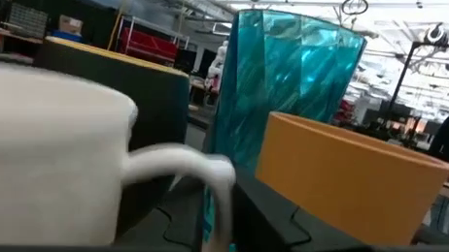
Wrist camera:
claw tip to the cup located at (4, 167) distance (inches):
2.6
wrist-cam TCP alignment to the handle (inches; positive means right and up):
[-0.7, +0.6]
